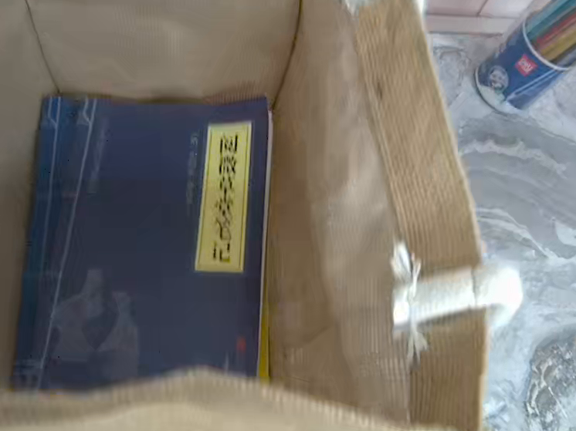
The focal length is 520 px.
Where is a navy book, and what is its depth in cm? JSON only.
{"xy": [142, 277], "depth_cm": 32.2}
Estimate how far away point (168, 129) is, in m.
0.36
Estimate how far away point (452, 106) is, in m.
0.50
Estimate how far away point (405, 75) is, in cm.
21.1
